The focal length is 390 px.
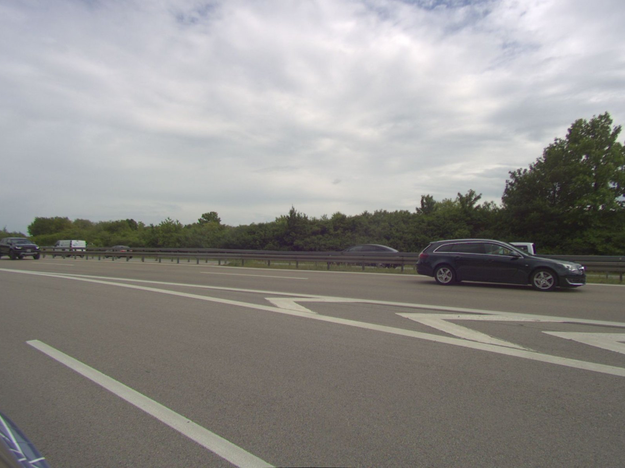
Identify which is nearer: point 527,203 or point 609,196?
point 609,196

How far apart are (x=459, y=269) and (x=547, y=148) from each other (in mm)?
29007

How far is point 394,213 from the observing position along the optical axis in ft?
136

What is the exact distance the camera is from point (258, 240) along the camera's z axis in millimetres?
47195

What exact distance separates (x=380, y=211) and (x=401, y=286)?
32.7 metres

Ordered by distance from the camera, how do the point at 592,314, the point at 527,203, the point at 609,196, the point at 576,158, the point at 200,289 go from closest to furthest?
1. the point at 592,314
2. the point at 200,289
3. the point at 609,196
4. the point at 576,158
5. the point at 527,203

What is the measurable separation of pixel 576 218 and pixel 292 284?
2738cm

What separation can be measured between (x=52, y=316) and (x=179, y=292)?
358 centimetres

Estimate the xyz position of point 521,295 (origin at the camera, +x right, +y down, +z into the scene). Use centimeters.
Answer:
(540, 154, 1006)

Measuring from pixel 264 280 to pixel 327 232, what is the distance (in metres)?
30.7

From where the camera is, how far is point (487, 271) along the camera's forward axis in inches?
471

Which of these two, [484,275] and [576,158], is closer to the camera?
[484,275]

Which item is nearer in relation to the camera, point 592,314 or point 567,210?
point 592,314

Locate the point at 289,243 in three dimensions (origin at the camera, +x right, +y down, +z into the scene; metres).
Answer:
(-2.68, 1.04, 45.01)

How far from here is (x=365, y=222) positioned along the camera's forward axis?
140ft

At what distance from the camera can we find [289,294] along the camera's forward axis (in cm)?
1041

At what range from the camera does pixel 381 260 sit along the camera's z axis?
1359 centimetres

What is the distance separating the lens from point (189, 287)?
12.4 metres

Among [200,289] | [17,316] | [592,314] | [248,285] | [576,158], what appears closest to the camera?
[592,314]

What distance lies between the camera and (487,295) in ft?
33.2

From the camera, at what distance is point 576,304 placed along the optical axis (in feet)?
27.9

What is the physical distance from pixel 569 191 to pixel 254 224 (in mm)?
34560

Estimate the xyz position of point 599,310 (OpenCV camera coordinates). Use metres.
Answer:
(5.65, 1.47, 7.67)
